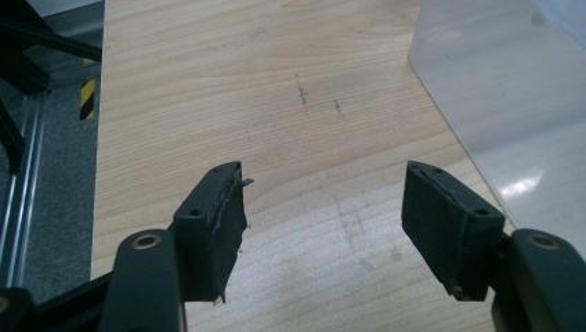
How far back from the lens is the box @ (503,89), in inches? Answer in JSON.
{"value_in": 5.4}
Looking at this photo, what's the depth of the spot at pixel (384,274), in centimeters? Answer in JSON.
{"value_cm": 15.3}
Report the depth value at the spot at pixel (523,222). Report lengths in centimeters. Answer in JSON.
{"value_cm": 15.7}
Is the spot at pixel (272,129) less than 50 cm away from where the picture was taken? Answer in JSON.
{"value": true}
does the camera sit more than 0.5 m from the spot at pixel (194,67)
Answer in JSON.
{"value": false}
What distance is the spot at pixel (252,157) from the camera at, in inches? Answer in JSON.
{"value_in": 7.6}
